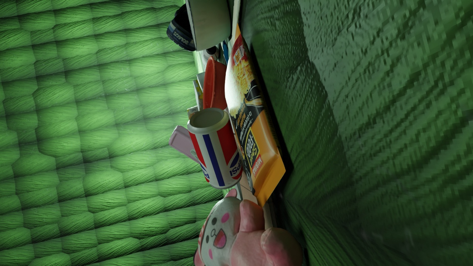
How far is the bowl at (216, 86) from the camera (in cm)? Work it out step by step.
Endpoints: (211, 56), (211, 107)
Actual span ≈ 10.9 cm
Span in the image = 107 − 56 = 51 px
Focal length ≈ 340 px
Depth = focal length × actual span ÷ span in the image = 340 × 10.9 ÷ 51 = 72.7 cm
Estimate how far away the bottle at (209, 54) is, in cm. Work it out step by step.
Endpoints: (202, 58), (219, 52)
Actual span ≈ 4.7 cm
Span in the image = √((219 − 202)² + (58 − 52)²) = 18 px
Depth = focal length × actual span ÷ span in the image = 340 × 4.7 ÷ 18 = 88.8 cm
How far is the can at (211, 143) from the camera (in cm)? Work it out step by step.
Endpoints: (204, 108), (230, 187)
Actual span ≈ 14.1 cm
Span in the image = √((230 − 204)² + (187 − 108)²) = 83 px
Depth = focal length × actual span ÷ span in the image = 340 × 14.1 ÷ 83 = 57.8 cm
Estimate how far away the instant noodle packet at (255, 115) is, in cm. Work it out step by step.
Endpoints: (237, 25), (263, 205)
Actual span ≈ 25.9 cm
Span in the image = √((263 − 237)² + (205 − 25)²) = 182 px
Depth = focal length × actual span ÷ span in the image = 340 × 25.9 ÷ 182 = 48.4 cm
